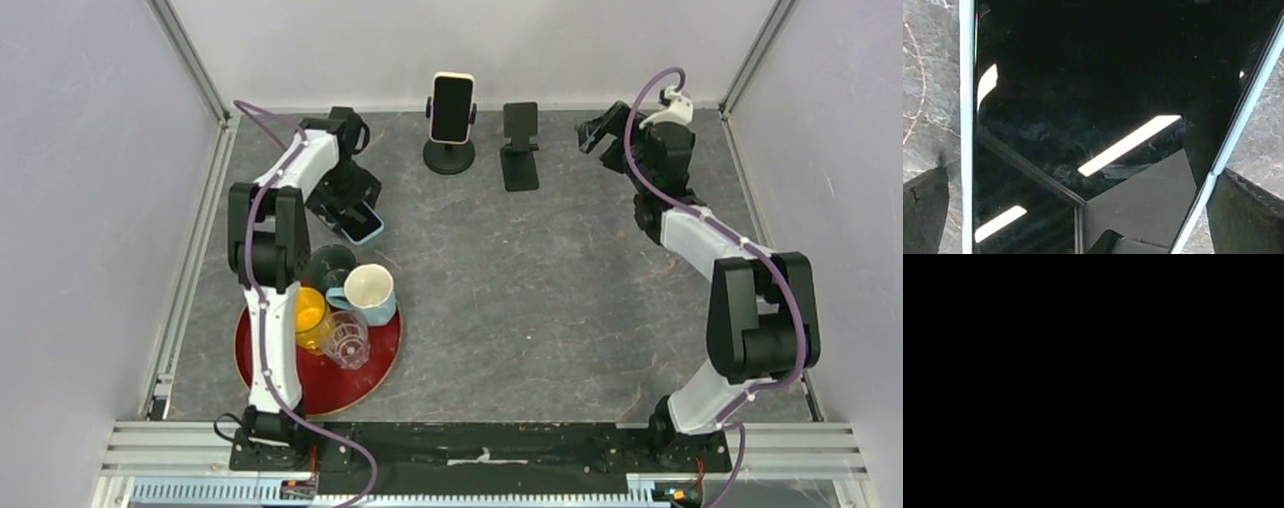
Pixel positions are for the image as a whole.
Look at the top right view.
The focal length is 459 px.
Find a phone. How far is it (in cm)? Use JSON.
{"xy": [1131, 51], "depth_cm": 11.3}
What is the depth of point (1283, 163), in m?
0.15
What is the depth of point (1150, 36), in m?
0.11
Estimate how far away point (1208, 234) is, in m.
0.17
